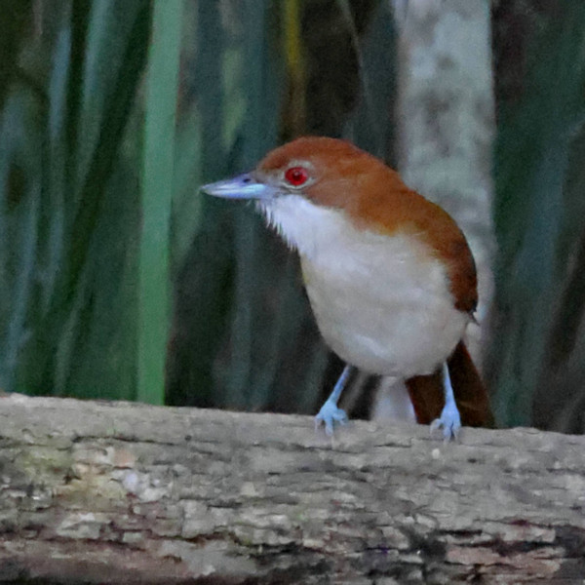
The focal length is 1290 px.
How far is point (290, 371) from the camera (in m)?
0.591
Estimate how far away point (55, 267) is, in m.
0.491
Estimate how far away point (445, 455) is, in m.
0.414
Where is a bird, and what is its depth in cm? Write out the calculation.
Location: (374, 274)
Edges: (290, 142), (486, 426)
Span in pixels = √((486 − 290)² + (426 − 142)²) = 345 px
Physical span ≈ 12.3 cm
Depth = focal length × physical span ÷ span in pixels = 1290 × 12.3 ÷ 345 = 46.0 cm
